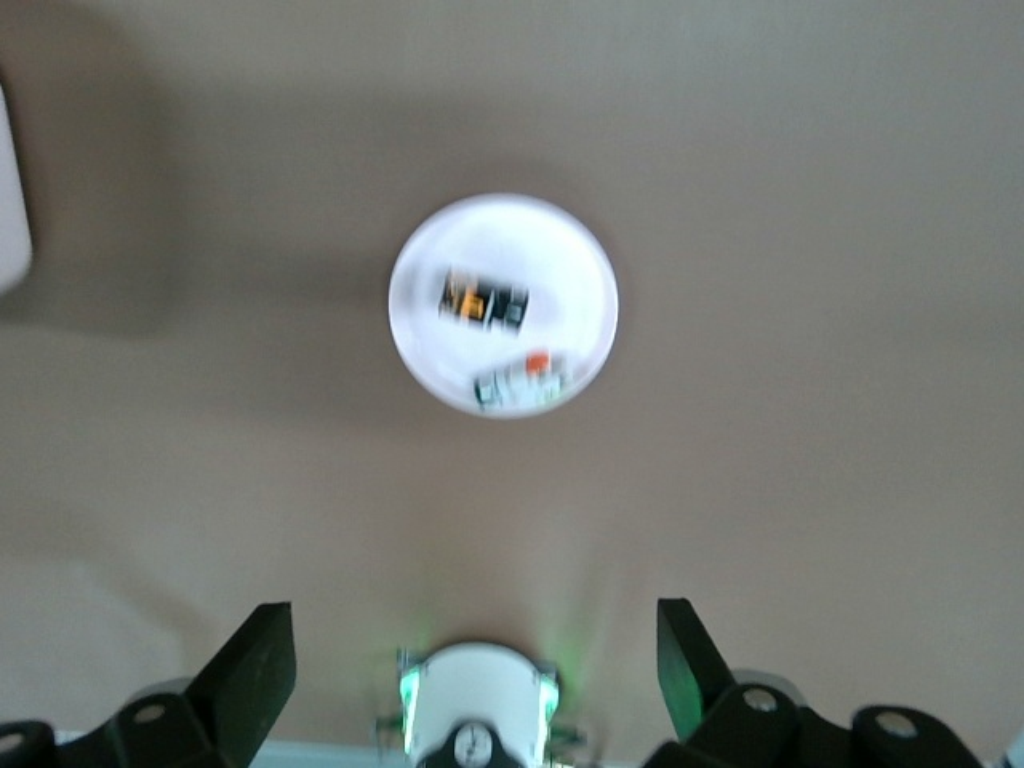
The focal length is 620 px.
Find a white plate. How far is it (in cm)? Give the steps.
Pixel: (503, 239)
Edge pixels: (389, 305), (616, 305)
Size in pixels = 616 − 389 = 227 px
True size ≈ 18.4 cm
Depth = focal length × true size ÷ size in pixels = 620 × 18.4 ÷ 227 = 50.3 cm
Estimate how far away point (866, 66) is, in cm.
42.4
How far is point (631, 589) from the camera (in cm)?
66.2
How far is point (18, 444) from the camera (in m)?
0.593
